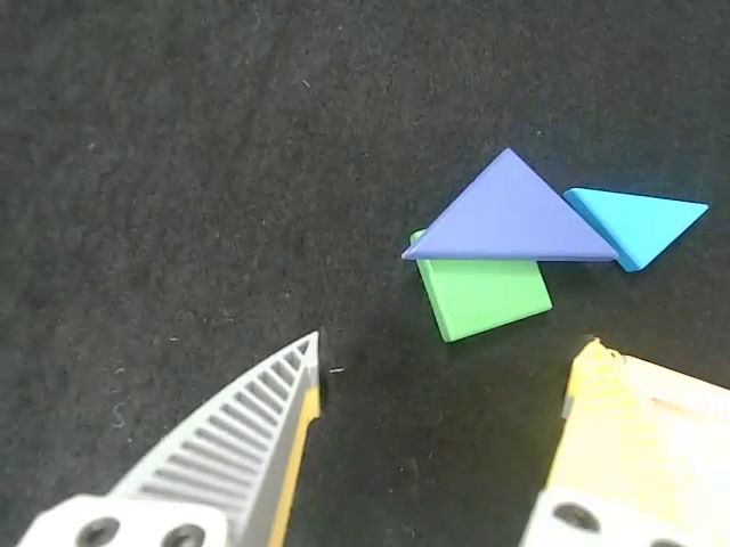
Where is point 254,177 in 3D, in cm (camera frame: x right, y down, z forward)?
(-3.1, -2.9, 16.5)

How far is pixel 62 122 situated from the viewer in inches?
6.39

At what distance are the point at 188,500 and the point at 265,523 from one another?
1.3 centimetres

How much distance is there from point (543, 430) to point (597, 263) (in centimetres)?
5.7

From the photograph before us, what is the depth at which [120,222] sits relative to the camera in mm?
159

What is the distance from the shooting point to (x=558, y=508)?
0.238ft

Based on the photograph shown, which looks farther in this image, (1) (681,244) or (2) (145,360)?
(1) (681,244)

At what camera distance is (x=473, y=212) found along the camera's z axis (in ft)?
0.499

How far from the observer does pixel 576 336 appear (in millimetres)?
167

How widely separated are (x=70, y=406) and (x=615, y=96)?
201 millimetres

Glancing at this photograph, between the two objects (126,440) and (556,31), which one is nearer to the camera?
(126,440)

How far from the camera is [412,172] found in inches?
6.71

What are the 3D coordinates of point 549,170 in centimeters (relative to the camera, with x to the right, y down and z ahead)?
(6.6, -3.2, 17.5)

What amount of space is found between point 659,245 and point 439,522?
0.110 m

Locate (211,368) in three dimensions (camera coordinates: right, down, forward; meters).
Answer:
(-0.042, 0.030, 0.155)

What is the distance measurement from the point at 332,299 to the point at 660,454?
0.316ft

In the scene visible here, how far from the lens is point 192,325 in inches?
6.17

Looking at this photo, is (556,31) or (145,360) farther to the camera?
(556,31)

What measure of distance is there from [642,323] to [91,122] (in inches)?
7.38

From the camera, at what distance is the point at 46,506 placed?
146 millimetres

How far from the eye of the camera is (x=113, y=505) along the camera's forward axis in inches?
2.88
